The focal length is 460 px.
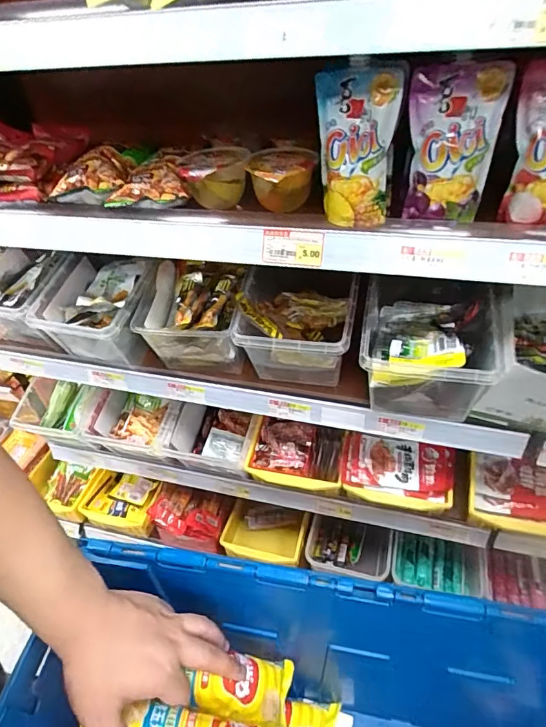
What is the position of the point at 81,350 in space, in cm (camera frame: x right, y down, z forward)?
(-31.8, -2.2, 76.9)

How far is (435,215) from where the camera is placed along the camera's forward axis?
1.658ft

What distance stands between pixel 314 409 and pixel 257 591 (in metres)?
0.29

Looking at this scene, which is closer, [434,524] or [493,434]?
[493,434]

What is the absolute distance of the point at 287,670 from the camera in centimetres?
50.5

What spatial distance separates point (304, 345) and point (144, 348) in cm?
28.0

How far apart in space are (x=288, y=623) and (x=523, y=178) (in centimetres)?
54.5

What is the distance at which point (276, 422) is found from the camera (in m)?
0.87

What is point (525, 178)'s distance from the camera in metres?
0.47

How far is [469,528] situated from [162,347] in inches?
23.90

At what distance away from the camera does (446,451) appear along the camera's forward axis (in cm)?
80.3

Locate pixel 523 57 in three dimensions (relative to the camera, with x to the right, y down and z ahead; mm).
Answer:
(229, -281, 424)

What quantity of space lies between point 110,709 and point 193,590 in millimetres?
131

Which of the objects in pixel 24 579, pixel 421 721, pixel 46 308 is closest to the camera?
pixel 24 579

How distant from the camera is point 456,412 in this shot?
644mm

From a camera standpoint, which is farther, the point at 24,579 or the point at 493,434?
the point at 493,434

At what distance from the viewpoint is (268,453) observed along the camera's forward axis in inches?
33.32

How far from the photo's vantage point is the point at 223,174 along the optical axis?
537mm

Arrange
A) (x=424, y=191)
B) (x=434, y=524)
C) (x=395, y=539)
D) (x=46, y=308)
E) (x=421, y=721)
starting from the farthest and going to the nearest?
(x=395, y=539), (x=434, y=524), (x=46, y=308), (x=421, y=721), (x=424, y=191)

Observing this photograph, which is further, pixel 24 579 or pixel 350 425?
pixel 350 425

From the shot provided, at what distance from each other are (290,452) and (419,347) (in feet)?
1.17

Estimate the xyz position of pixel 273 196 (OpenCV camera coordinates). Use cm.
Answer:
(0.1, -20.4, 56.4)

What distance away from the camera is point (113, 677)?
0.36m
